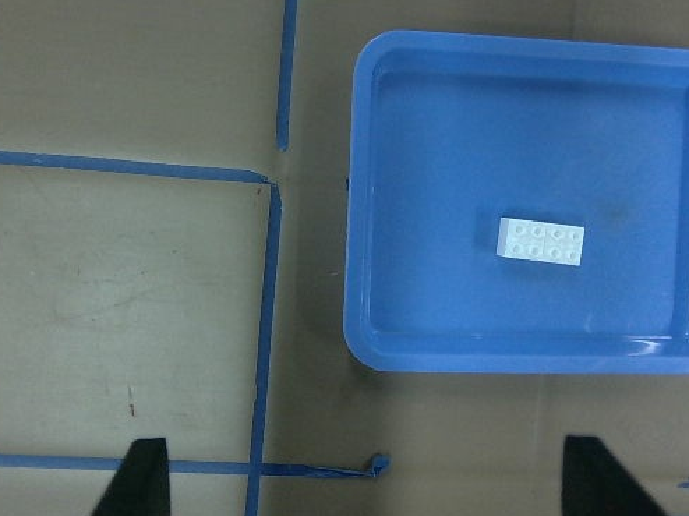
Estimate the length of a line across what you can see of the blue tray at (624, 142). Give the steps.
Physical span ≈ 26.5 cm
Opposite edges: (540, 371), (556, 41)
Span in pixels = √((556 − 540)² + (371 − 41)²) = 330 px
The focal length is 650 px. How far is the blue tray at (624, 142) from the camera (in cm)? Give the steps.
Distance = focal length × physical span ÷ span in pixels = 650 × 26.5 ÷ 330 = 52.2 cm
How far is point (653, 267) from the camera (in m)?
0.559
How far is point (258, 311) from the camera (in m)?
0.528
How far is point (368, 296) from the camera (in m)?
0.536
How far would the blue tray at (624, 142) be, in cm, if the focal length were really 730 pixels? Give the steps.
Distance = focal length × physical span ÷ span in pixels = 730 × 26.5 ÷ 330 = 58.6 cm
